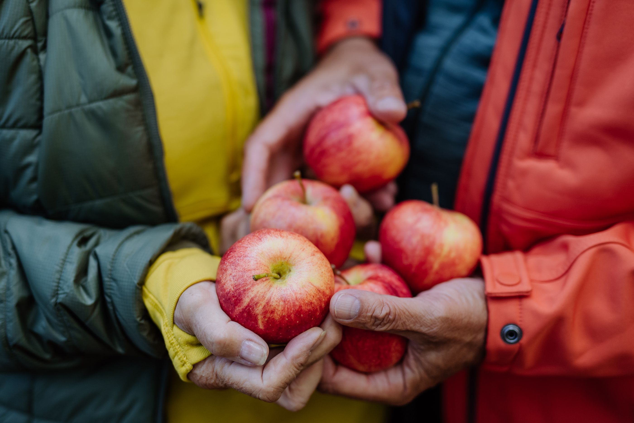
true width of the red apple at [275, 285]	0.071 m
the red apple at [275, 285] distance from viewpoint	0.292 m
